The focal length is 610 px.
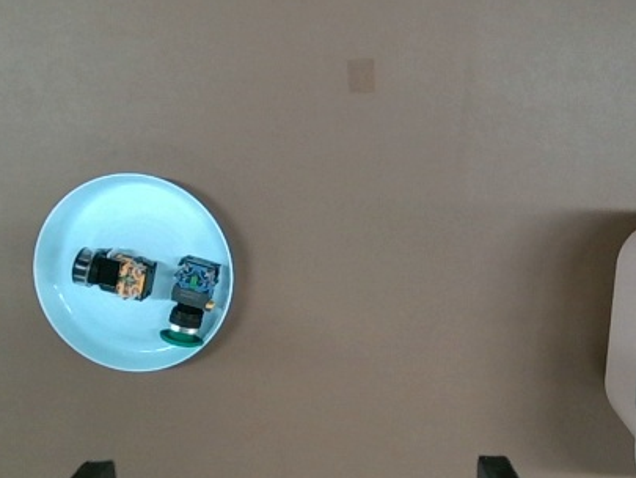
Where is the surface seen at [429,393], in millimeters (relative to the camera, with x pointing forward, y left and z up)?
(578, -107, -148)

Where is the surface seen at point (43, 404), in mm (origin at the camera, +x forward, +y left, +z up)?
(607, 271, -164)

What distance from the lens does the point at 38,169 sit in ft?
1.894

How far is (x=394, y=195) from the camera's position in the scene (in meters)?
0.557

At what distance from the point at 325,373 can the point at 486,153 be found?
254 mm

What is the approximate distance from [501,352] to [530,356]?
27 millimetres

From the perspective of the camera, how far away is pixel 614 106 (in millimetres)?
533

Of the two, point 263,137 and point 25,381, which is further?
point 25,381

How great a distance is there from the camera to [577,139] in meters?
0.539

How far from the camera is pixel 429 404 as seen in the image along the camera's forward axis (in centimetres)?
58.0

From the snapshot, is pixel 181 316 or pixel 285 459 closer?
pixel 181 316

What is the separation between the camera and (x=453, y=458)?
0.585m

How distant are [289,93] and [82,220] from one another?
0.228 metres

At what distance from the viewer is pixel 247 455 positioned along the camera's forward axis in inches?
23.58

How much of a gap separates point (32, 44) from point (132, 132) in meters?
0.121

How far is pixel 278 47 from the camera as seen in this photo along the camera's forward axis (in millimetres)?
547

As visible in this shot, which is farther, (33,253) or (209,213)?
(33,253)

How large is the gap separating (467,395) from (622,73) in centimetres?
32.7

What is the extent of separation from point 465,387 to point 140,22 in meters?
0.452

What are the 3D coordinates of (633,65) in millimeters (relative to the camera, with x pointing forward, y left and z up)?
(527, -280, 154)

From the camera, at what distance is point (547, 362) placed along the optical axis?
1.860 feet
